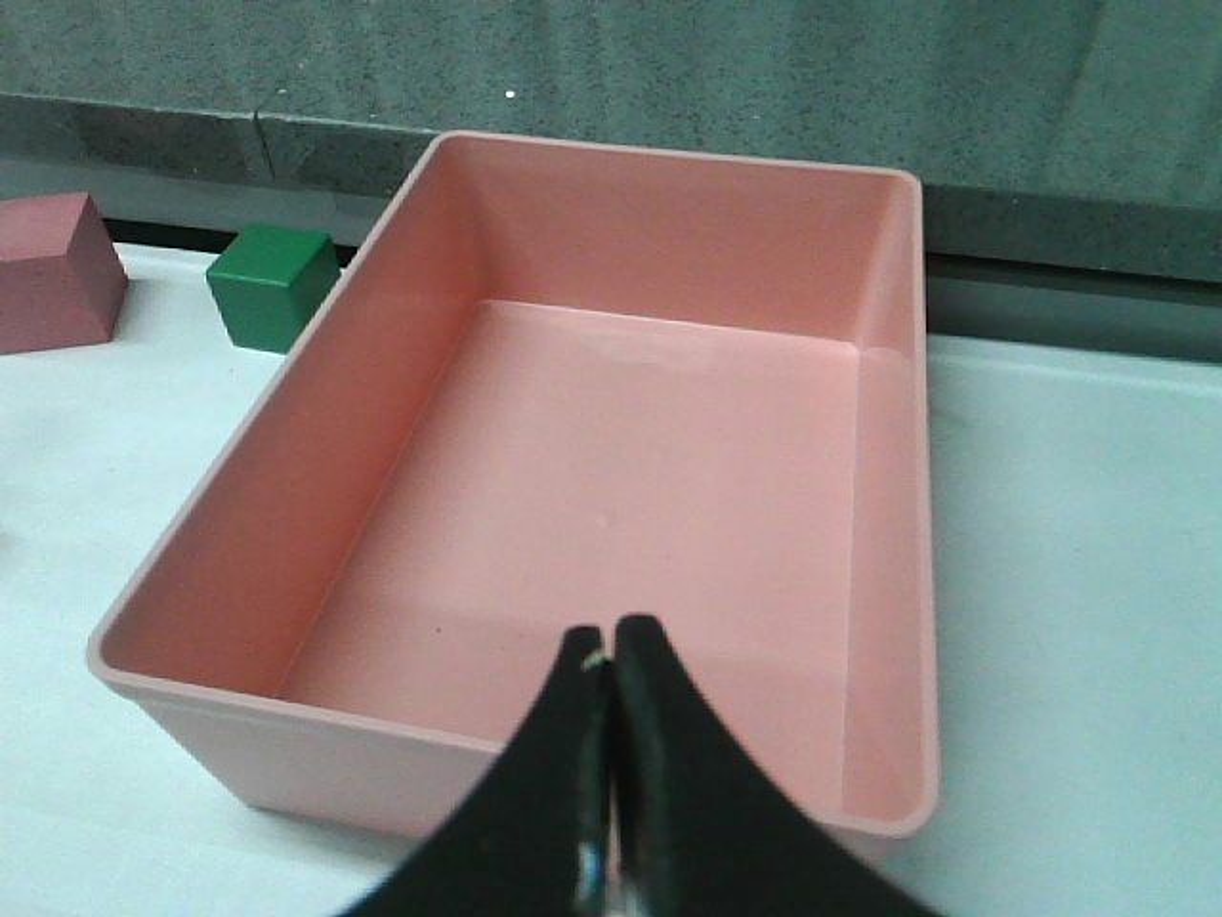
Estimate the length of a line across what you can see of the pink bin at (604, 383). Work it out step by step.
Actual span ~ 24.1 cm
Edge pixels: (211, 473), (928, 506)
Span in pixels = sqrt((928 - 211)**2 + (506 - 473)**2) = 718 px
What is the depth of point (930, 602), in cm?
28.3
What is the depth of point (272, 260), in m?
0.49
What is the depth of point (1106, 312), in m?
0.50
